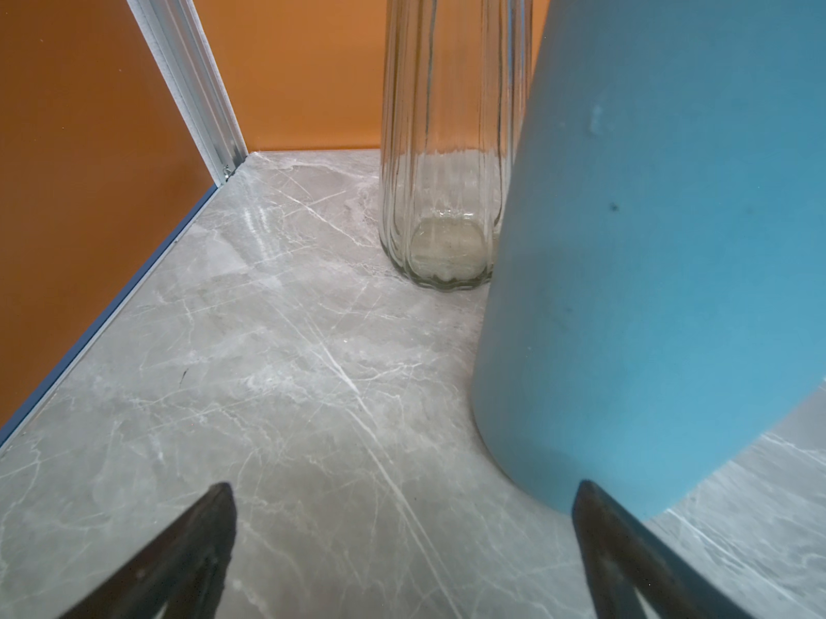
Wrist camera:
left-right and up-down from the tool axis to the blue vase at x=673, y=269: Right by 5.4 cm / up by 6.3 cm.
